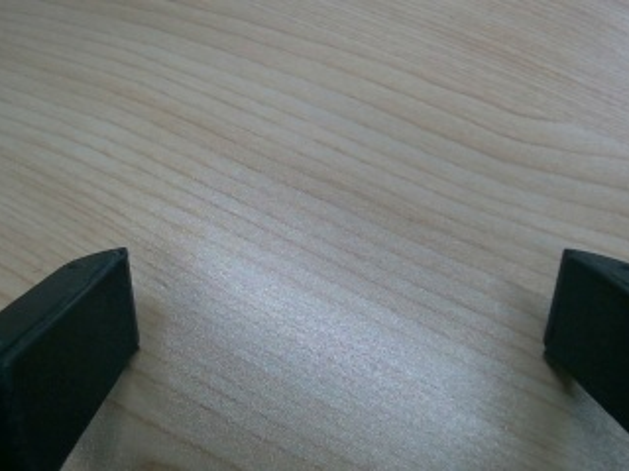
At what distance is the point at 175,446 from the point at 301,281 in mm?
45

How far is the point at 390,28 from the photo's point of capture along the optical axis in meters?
0.147

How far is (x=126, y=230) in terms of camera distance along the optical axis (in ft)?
0.365

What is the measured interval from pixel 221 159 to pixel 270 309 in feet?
0.153

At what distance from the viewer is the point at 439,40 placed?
0.145 meters

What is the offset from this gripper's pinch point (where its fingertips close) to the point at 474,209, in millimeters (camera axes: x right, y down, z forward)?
(37, -14, 3)

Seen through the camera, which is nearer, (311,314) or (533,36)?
(311,314)

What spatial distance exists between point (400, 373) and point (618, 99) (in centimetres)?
11.1

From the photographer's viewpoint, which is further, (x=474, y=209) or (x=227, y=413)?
(x=474, y=209)

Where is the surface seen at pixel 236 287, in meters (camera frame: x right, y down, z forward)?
(-0.019, 0.013, 0.105)

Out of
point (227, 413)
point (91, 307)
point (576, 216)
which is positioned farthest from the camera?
point (576, 216)

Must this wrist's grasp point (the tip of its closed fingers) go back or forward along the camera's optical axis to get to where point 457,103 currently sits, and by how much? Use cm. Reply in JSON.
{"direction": "forward", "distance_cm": 1.9}

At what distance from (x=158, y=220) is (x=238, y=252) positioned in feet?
0.079

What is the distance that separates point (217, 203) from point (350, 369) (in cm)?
5.5

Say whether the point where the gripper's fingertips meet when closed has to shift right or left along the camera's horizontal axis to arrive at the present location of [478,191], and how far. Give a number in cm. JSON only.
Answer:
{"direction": "right", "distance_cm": 3.9}

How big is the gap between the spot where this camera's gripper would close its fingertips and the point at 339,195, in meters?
0.018

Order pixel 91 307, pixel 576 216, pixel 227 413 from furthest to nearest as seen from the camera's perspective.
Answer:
1. pixel 576 216
2. pixel 227 413
3. pixel 91 307

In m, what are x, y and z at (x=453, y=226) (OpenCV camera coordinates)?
(0.036, -0.002, 0.113)

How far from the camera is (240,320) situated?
0.101 metres

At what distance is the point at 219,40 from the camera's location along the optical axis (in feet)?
0.470

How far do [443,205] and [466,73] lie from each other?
0.051 meters

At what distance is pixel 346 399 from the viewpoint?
0.094m

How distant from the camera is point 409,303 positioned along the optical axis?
10.4 cm

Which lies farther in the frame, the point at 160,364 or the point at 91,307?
the point at 160,364

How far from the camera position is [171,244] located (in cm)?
11.0

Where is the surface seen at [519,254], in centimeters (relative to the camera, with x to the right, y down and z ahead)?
(5.2, 0.5, 11.0)

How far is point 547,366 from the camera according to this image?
9.8 centimetres
